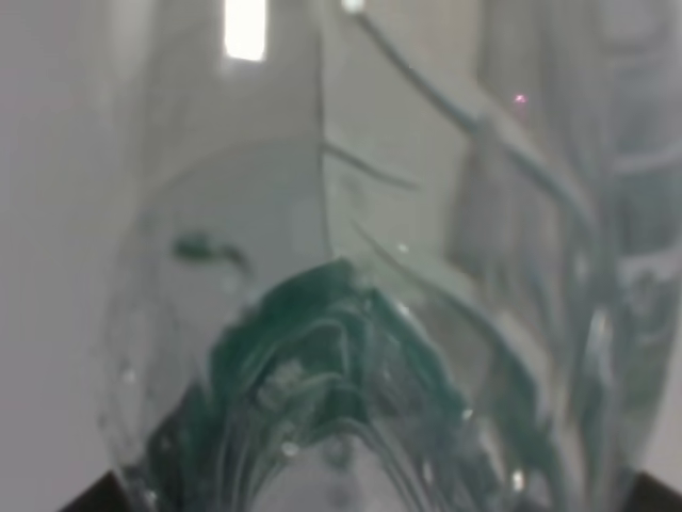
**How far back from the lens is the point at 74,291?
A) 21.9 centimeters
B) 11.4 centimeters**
A

